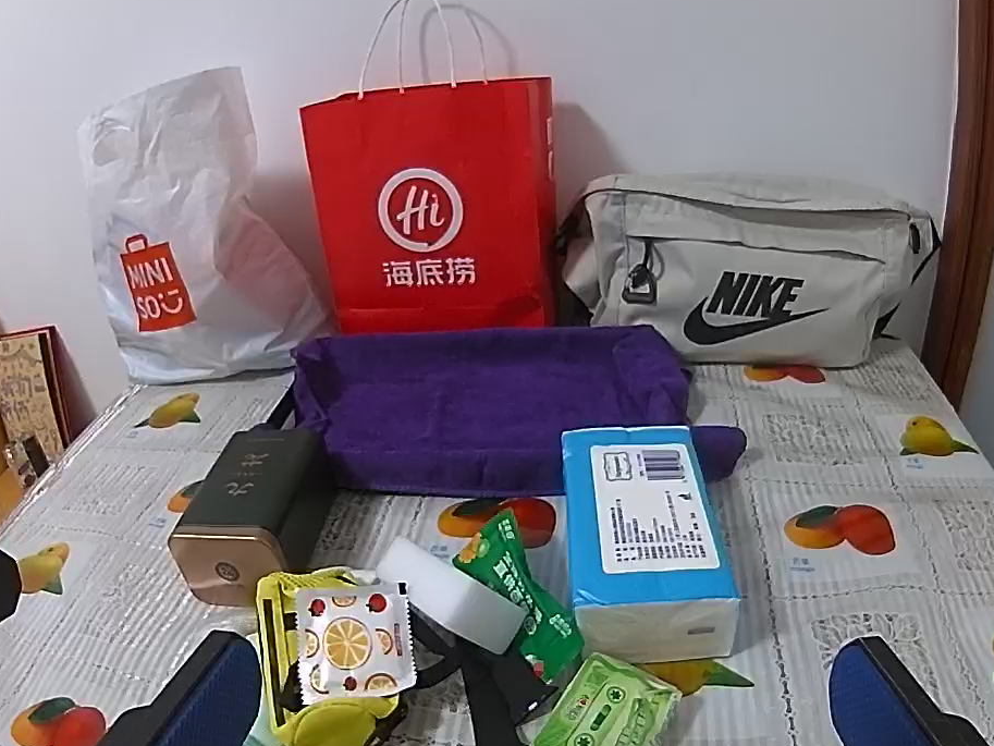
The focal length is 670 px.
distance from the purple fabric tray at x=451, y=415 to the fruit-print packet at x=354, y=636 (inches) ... 11.1
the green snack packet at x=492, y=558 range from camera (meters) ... 0.412
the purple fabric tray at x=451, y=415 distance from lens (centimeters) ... 58.4
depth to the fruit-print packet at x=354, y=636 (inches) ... 13.2
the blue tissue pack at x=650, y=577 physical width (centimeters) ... 8.7
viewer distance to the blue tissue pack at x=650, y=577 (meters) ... 0.345
